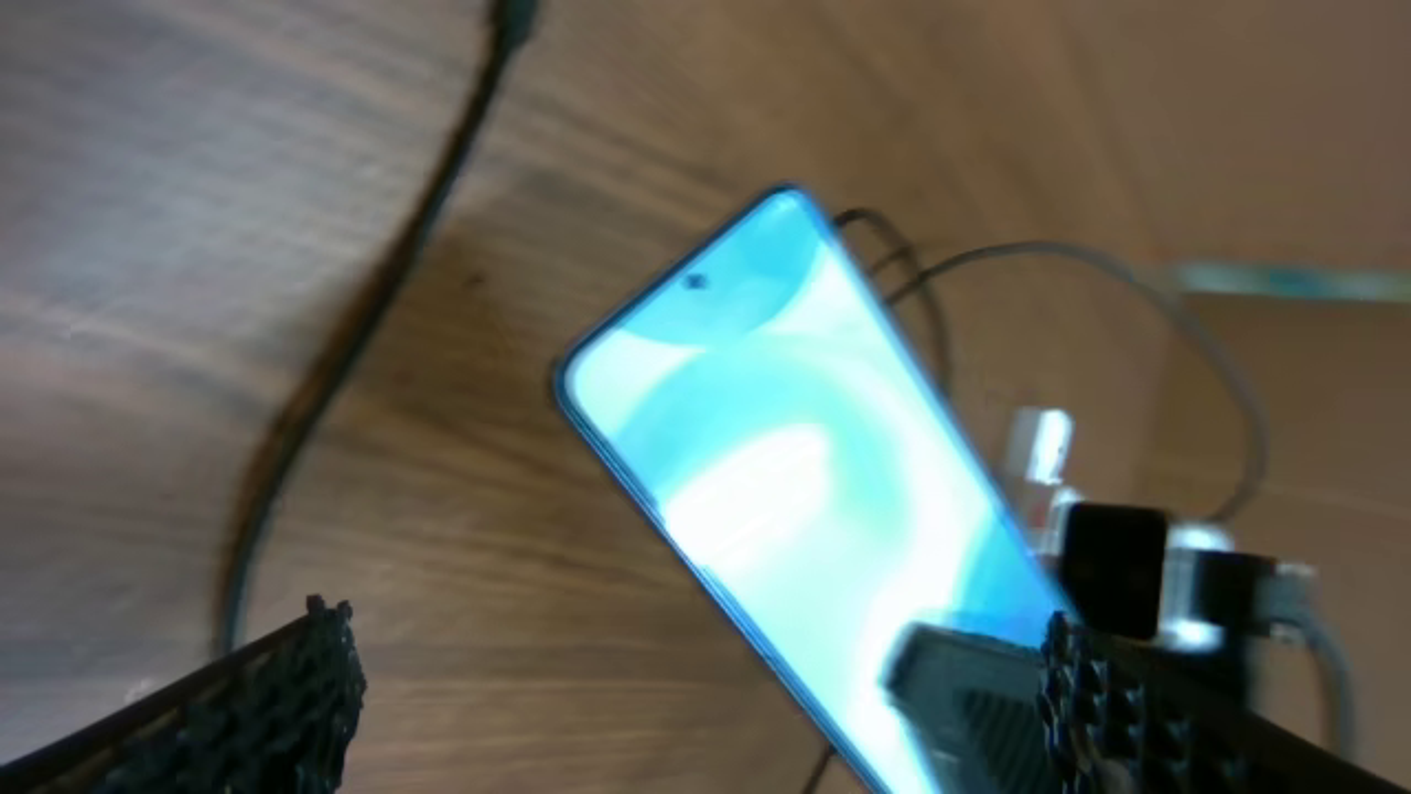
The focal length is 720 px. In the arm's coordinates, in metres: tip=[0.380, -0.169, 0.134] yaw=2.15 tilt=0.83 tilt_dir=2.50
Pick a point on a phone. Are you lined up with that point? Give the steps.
Phone: at (752, 404)
Going straight down, the gripper lands at: (320, 441)
Offset right in the image ≈ 0.050 m
Offset up in the image ≈ 0.021 m
Image right, in the arm's axes = (cos(yaw), sin(yaw)) = (cos(2.15), sin(2.15)) = (-0.547, 0.837)
Image up, in the arm's axes = (-sin(yaw), cos(yaw)) = (-0.837, -0.547)
Move = offset right * image right + offset up * image up = 0.050 * (-0.547, 0.837) + 0.021 * (-0.837, -0.547) = (-0.045, 0.030) m
Goal = tip + move = (0.380, -0.169) + (-0.045, 0.030) = (0.335, -0.139) m
Length of the move = sqrt((-0.045)^2 + 0.030^2) = 0.054 m
Lined up (within 0.02 m)? 0.054 >= 0.02, so no
